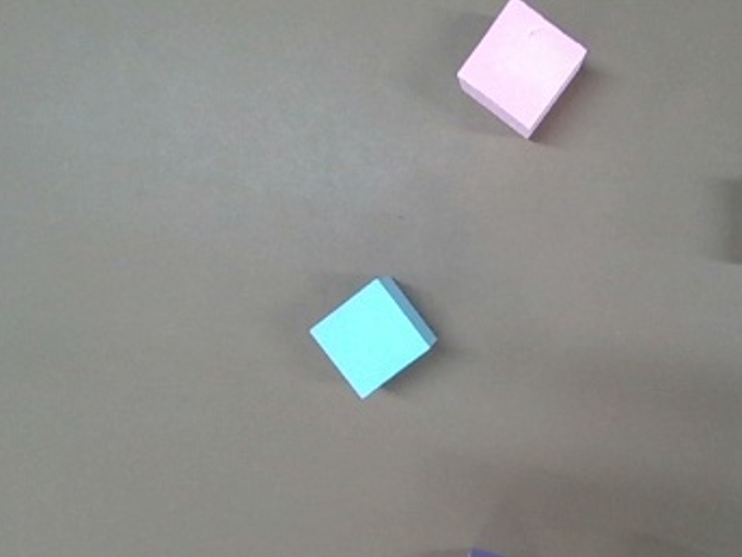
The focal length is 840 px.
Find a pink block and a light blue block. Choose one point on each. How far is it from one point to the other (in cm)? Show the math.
Pink block: at (525, 63), depth: about 54.5 cm
Light blue block: at (376, 333), depth: about 57.2 cm
Gap across the image: about 20.2 cm
Depth gap = 57.2 - 54.5 = 2.7 cm
Total distance = sqrt(gap across the image^2 + depth gap^2) = sqrt(20.2^2 + 2.7^2) = 20.4 cm
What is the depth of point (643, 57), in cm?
59.7
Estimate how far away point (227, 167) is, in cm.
62.5
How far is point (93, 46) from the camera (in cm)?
62.0
